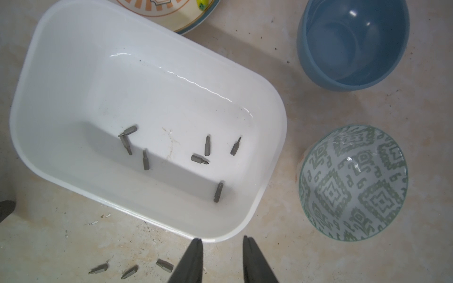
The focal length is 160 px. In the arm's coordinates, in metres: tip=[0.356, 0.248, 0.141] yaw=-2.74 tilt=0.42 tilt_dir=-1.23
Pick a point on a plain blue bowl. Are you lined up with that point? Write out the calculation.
Plain blue bowl: at (353, 34)
Going straight down, the gripper lands at: (225, 183)
Gap right in the image ≈ 0.165 m
Gap up in the image ≈ 0.183 m
Image right, in the arm's axes = (cos(yaw), sin(yaw)) = (cos(-2.74), sin(-2.74)) = (-0.920, -0.391)
Image up, in the arm's axes = (-sin(yaw), cos(yaw)) = (0.391, -0.920)
Move = gap right × image right + gap up × image up = 0.165 × (-0.920, -0.391) + 0.183 × (0.391, -0.920) = (-0.080, -0.233) m
Target = tip + move = (0.356, 0.248) + (-0.080, -0.233) = (0.276, 0.015) m
Length of the move = √((-0.080)² + (-0.233)²) = 0.246 m
Lined up (within 0.02 m)? 0.246 ≥ 0.02, so no
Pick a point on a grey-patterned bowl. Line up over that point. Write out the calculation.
Grey-patterned bowl: at (353, 168)
Going straight down, the gripper lands at: (225, 183)
Gap right in the image ≈ 0.168 m
Gap up in the image ≈ 0.021 m
Image right, in the arm's axes = (cos(yaw), sin(yaw)) = (cos(-2.74), sin(-2.74)) = (-0.920, -0.391)
Image up, in the arm's axes = (-sin(yaw), cos(yaw)) = (0.391, -0.920)
Move = gap right × image right + gap up × image up = 0.168 × (-0.920, -0.391) + 0.021 × (0.391, -0.920) = (-0.146, -0.085) m
Target = tip + move = (0.356, 0.248) + (-0.146, -0.085) = (0.210, 0.163) m
Length of the move = √((-0.146)² + (-0.085)²) = 0.169 m
Lined up before the move (within 0.02 m)? 0.169 ≥ 0.02, so no
